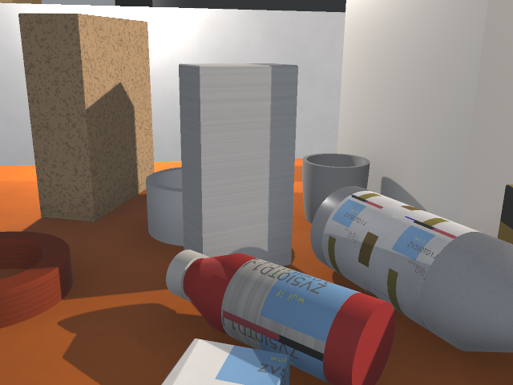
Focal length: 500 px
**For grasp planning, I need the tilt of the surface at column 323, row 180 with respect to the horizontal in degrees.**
88 deg

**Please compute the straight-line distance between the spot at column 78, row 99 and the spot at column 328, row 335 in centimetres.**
32 centimetres

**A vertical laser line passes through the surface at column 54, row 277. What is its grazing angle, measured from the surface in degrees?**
0 deg

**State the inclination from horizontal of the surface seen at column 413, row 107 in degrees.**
90 deg

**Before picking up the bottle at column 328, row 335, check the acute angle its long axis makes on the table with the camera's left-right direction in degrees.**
38 deg

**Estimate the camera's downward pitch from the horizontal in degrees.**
16 deg

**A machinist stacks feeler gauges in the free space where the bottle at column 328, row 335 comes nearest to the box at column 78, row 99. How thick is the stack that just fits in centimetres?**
19 centimetres

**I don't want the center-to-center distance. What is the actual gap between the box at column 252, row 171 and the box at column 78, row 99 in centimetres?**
14 centimetres

